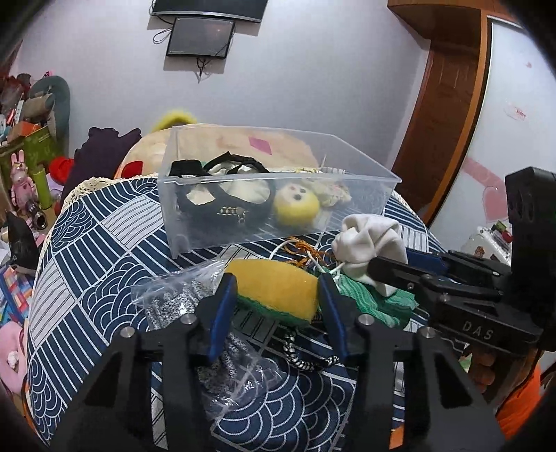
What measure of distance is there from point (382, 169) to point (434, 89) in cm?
226.6

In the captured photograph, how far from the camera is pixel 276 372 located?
11.7 centimetres

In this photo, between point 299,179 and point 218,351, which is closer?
point 218,351

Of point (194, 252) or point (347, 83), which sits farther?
point (347, 83)

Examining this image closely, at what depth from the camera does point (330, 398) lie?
0.337ft

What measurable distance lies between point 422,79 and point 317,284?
2612mm

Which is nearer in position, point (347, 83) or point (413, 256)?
point (413, 256)

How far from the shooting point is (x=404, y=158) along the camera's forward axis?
6.375 ft

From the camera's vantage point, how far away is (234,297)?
0.106 metres

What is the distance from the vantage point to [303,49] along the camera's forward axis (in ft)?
3.847

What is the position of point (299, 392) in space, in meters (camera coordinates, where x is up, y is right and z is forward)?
(-0.109, 0.014, 0.107)

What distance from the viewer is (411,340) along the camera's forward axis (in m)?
0.064

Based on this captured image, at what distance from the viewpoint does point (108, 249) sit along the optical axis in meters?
0.162

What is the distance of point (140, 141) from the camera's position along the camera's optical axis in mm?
563

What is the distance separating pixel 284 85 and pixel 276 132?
1.361 m

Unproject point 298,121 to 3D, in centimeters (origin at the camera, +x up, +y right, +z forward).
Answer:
(82.4, 16.1, 156.3)

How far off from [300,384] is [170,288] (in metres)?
0.112
